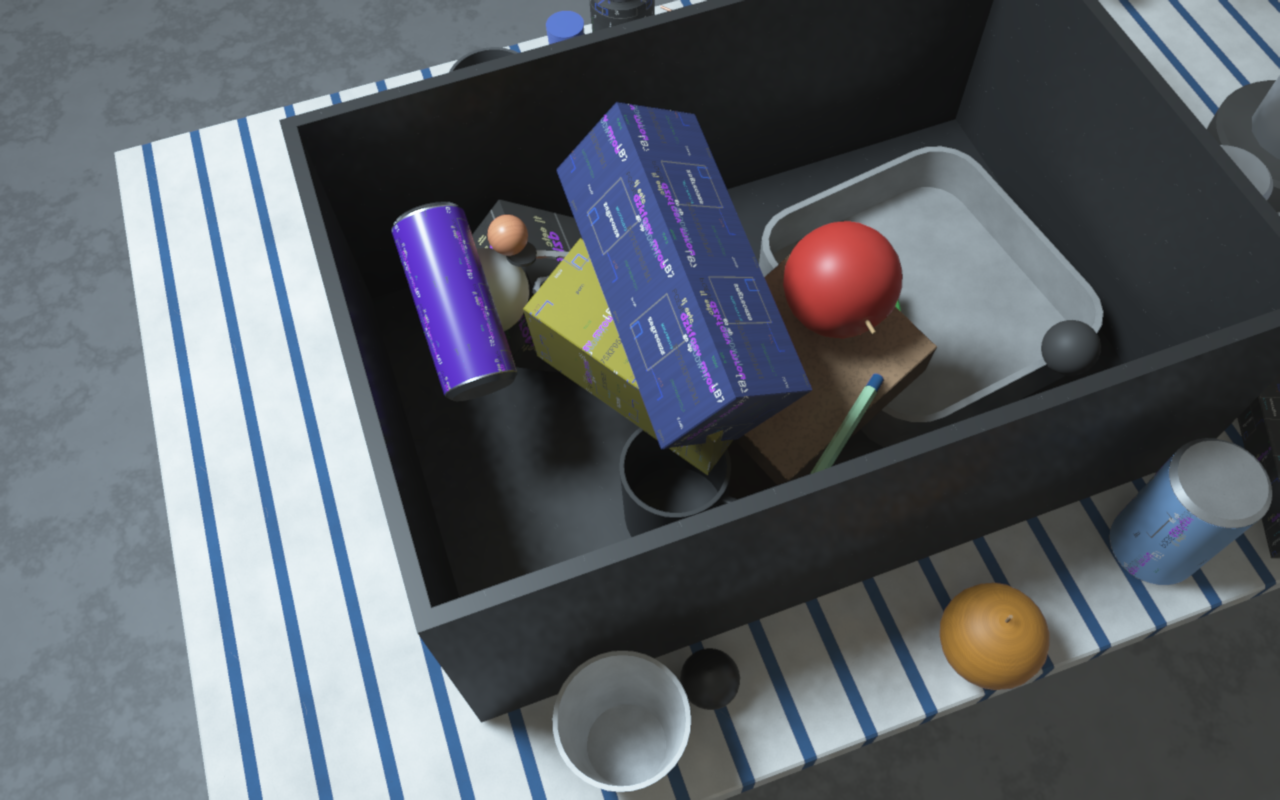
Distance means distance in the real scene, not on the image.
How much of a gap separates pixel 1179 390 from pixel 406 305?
61.6cm

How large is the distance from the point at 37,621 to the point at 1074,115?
4.626 ft

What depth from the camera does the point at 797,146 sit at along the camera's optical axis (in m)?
0.985

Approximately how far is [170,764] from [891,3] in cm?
121.9

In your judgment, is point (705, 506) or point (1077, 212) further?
point (1077, 212)

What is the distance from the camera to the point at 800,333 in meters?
0.784

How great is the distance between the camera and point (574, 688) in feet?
2.336

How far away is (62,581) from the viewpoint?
1.480 metres

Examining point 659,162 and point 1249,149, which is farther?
point 1249,149

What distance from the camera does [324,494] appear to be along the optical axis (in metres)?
0.865

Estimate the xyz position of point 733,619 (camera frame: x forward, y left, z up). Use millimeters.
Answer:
(780, -68, -160)

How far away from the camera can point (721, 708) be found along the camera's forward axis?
77.4 cm

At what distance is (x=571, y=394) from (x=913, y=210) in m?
0.360

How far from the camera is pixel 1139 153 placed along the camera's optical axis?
796mm

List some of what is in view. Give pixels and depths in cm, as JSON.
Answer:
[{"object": "can", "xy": [1190, 511], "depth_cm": 71.1}]

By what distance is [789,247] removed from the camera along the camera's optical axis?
3.162ft

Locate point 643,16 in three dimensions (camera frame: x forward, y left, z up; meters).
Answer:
(1.002, -0.003, 0.358)

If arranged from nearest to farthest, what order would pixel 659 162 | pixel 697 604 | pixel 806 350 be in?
pixel 659 162 < pixel 697 604 < pixel 806 350
